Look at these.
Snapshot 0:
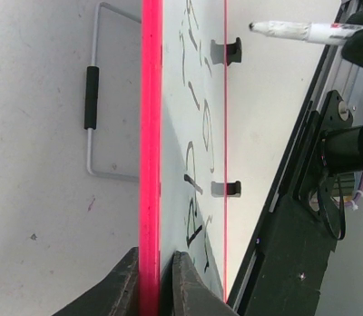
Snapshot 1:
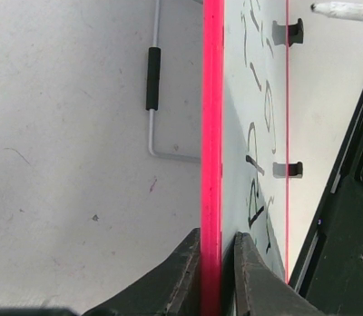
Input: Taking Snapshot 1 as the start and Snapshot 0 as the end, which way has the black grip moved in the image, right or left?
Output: left
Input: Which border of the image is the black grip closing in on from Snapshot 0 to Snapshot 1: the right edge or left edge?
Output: right edge
